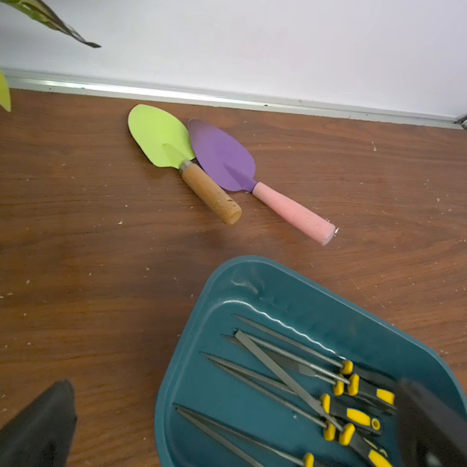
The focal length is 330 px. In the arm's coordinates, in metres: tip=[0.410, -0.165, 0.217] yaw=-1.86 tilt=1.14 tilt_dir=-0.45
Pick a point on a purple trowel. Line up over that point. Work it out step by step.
Purple trowel: pixel (225, 157)
Where the gripper would land: (158, 427)
Error right in the picture ~ 0.056 m
Error up in the picture ~ 0.268 m
Picture right, in the arm's axes = (cos(yaw), sin(yaw)) = (cos(-1.86), sin(-1.86)) = (-0.285, -0.958)
Picture up, in the arm's axes = (-sin(yaw), cos(yaw)) = (0.958, -0.285)
Move = error right * picture right + error up * picture up = 0.056 * (-0.285, -0.958) + 0.268 * (0.958, -0.285) = (0.241, -0.130) m
New position = tip + move = (0.410, -0.165) + (0.241, -0.130) = (0.651, -0.295) m
Length of the move = sqrt(0.241**2 + (-0.130)**2) = 0.274 m
Lined up before the move (within 0.02 m)? 0.274 >= 0.02, so no
